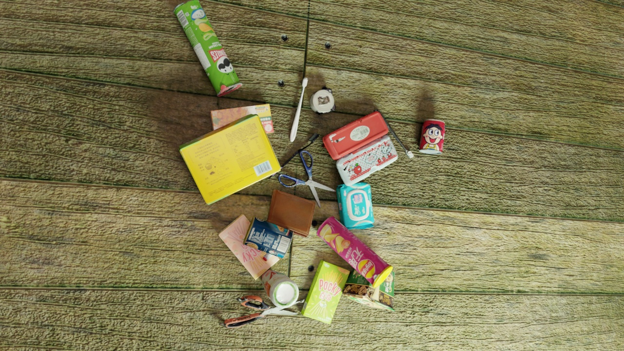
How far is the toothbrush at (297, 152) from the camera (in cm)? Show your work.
Edges: (281, 169), (318, 133)
True span across the line of sight ≈ 14.2 cm
Span in the image = sqrt((318 - 281)^2 + (169 - 133)^2) = 52 px
Focal length ≈ 450 px
Distance = focal length * true span / span in the image = 450 * 14.2 / 52 = 122.9 cm
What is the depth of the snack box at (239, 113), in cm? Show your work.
Edges: (212, 125), (271, 118)
True span across the line of sight ≈ 15.7 cm
Span in the image = sqrt((271 - 212)^2 + (125 - 118)^2) = 59 px
Distance = focal length * true span / span in the image = 450 * 15.7 / 59 = 119.7 cm
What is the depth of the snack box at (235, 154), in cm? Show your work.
Edges: (191, 176), (269, 140)
True span across the line of sight ≈ 21.4 cm
Span in the image = sqrt((269 - 191)^2 + (176 - 140)^2) = 86 px
Distance = focal length * true span / span in the image = 450 * 21.4 / 86 = 112.0 cm
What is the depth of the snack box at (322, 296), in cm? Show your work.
Edges: (335, 265), (315, 319)
True span across the line of sight ≈ 16.0 cm
Span in the image = sqrt((335 - 315)^2 + (319 - 265)^2) = 58 px
Distance = focal length * true span / span in the image = 450 * 16.0 / 58 = 124.1 cm
